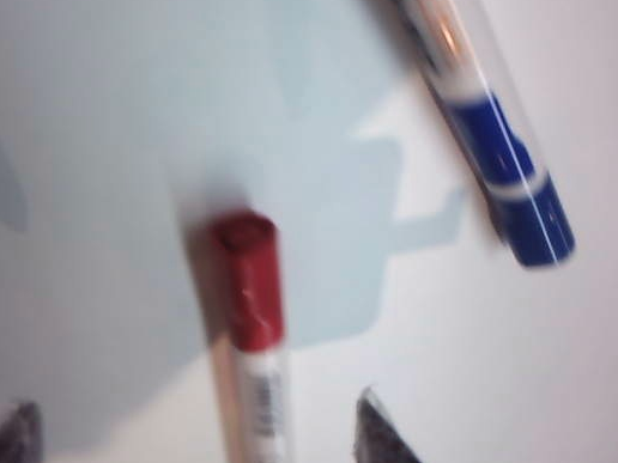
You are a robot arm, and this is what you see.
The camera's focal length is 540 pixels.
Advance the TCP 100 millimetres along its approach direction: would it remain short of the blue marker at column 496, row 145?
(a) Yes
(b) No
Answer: b
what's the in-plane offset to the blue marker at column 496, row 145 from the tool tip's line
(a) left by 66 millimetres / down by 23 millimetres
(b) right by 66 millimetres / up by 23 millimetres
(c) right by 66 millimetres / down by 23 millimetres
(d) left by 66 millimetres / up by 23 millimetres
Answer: b
